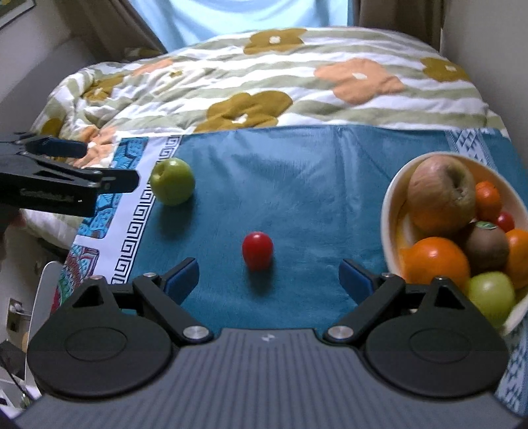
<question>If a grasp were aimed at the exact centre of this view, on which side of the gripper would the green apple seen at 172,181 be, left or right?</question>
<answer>Left</answer>
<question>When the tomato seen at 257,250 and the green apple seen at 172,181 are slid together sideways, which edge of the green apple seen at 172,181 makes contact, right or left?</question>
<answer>Right</answer>
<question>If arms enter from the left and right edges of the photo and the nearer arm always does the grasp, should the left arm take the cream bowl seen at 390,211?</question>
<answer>No</answer>
